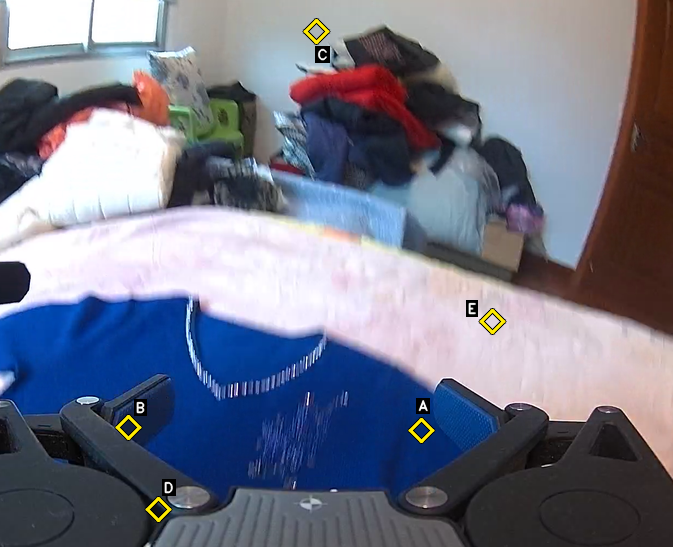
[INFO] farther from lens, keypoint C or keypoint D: keypoint C
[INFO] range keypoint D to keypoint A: 379 millimeters
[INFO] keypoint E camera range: 586 millimeters
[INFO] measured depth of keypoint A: 389 millimeters
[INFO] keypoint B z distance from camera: 90 millimeters
